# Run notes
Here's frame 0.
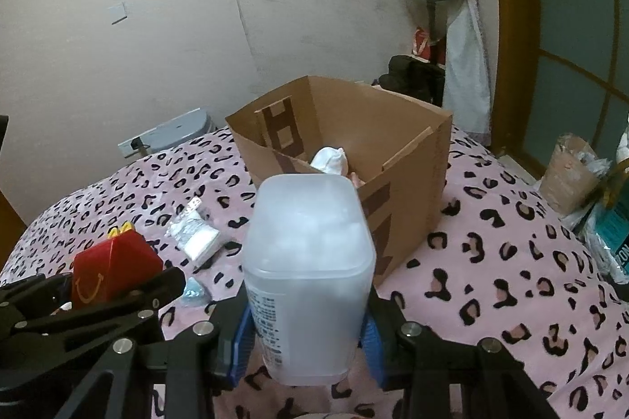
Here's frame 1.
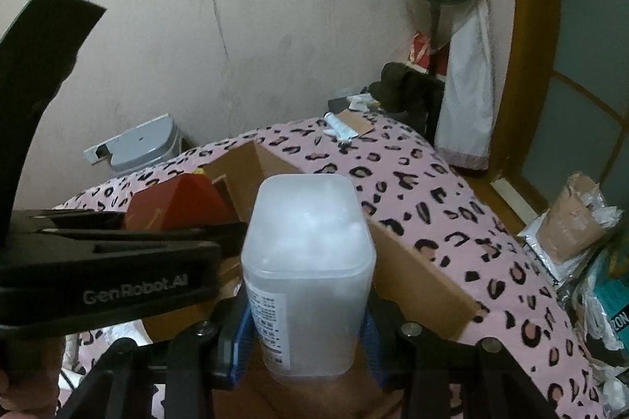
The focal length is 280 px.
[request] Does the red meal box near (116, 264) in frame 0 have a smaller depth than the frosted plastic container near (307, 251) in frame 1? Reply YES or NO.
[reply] NO
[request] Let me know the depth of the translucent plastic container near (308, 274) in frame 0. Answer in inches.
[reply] 3.0
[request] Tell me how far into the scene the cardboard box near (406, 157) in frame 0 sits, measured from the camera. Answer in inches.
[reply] 8.0
